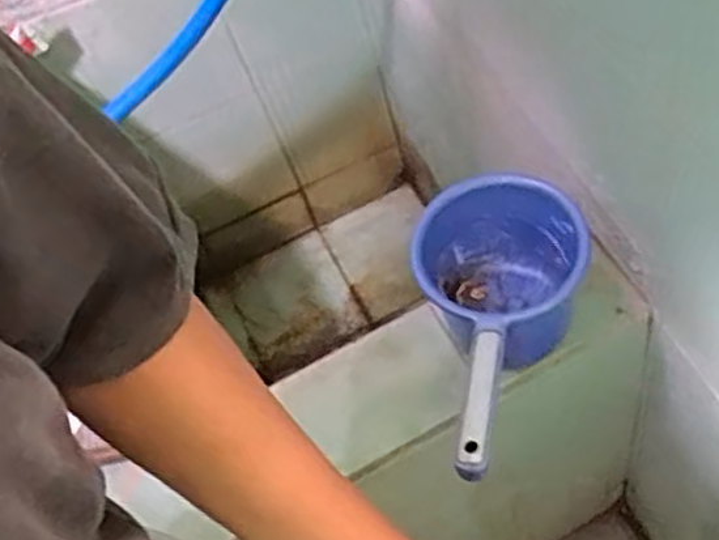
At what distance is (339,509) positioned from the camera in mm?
426

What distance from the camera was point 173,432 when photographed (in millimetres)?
432

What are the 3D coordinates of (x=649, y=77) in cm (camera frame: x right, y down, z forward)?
(23.0, -15.1, 64.8)

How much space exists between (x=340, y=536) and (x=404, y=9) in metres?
0.84

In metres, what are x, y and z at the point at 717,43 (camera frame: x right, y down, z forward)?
(0.250, -0.158, 0.567)

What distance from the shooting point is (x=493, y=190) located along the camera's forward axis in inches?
28.84

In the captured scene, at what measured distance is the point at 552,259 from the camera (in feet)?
2.40

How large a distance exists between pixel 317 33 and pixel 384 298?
533 millimetres

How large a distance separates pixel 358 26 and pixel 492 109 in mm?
394

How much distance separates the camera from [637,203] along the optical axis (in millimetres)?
702

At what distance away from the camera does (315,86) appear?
54.14 inches

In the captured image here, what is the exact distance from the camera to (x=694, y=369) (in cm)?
71.8

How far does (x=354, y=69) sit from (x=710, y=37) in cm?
85.0

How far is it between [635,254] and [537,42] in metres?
0.21

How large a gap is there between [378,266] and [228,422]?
1232mm

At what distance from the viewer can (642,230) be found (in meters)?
0.70

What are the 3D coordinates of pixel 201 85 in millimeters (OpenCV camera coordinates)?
(-230, -281, 1375)

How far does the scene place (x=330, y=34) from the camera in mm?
1286
